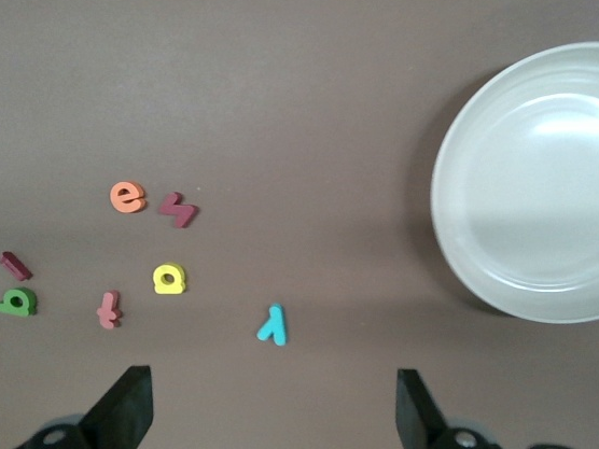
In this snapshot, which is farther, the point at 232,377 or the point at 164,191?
the point at 232,377

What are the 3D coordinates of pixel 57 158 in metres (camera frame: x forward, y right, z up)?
(0.347, -0.201, 0.055)

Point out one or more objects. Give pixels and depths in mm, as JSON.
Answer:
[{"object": "beige plate", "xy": [551, 182], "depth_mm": 309}]

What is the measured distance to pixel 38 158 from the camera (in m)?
0.35

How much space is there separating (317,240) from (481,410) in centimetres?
20.4

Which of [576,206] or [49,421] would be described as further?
[49,421]

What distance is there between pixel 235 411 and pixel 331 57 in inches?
12.28

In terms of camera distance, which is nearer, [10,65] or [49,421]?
[10,65]

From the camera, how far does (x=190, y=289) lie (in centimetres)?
35.7

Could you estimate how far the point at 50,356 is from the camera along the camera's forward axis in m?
0.38

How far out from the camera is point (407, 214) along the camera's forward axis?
328mm

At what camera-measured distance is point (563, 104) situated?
29.7 centimetres

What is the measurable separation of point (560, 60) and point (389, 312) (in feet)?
0.73

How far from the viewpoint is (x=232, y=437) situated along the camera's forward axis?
0.38 m

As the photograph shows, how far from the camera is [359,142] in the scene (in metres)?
0.32

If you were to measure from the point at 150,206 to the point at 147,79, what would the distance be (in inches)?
3.98

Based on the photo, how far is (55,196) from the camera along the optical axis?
1.157 feet

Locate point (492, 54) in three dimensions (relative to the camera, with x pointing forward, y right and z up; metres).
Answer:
(0.302, 0.142, 0.125)
